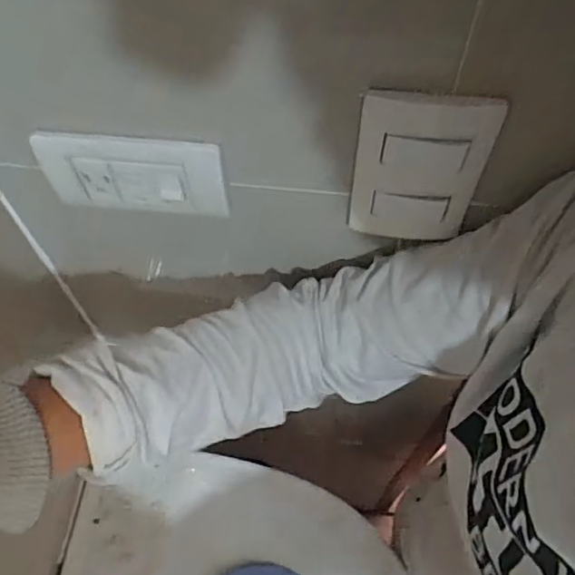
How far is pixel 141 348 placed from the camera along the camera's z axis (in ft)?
1.14

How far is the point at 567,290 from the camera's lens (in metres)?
0.29

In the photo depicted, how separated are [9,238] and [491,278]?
38.8 centimetres

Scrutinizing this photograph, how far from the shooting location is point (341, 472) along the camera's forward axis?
53.80 inches

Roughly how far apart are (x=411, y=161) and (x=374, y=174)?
0.075 feet

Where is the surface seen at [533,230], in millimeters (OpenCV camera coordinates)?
(127, -29, 311)

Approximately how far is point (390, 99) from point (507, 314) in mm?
130

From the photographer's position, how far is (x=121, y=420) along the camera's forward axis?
1.021 ft

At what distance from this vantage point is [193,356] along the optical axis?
1.165ft

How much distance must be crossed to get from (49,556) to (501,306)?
1.632 ft

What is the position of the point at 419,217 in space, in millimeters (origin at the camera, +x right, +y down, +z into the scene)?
(79, -42, 359)

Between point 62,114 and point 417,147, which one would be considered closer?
point 417,147

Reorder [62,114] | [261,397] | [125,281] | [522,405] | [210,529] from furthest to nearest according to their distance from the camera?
1. [210,529]
2. [125,281]
3. [261,397]
4. [62,114]
5. [522,405]

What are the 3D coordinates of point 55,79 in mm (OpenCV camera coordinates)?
(-123, -111, 320)

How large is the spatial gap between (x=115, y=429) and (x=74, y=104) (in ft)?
0.59

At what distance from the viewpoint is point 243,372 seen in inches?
14.31

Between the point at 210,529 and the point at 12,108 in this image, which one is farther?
the point at 210,529

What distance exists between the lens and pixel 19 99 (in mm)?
335

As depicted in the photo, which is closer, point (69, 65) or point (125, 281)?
point (69, 65)

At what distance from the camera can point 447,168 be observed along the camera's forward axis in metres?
0.32

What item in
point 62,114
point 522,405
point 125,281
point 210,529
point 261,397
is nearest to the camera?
point 522,405

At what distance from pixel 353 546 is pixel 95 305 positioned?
0.35 m

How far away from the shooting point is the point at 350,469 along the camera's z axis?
53.73 inches
